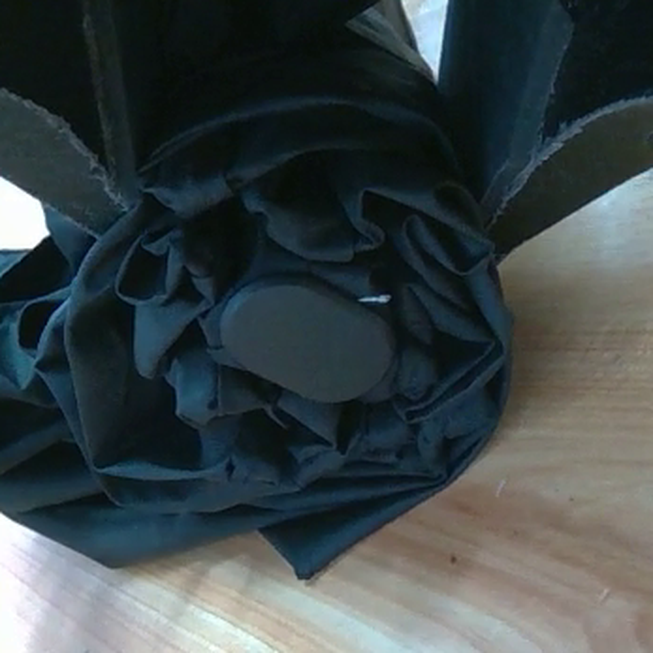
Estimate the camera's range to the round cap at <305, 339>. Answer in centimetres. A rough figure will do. Around 11 centimetres.
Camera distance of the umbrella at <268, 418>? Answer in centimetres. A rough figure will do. Around 13 centimetres.
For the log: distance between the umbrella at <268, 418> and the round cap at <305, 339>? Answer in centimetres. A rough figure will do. Around 2 centimetres.
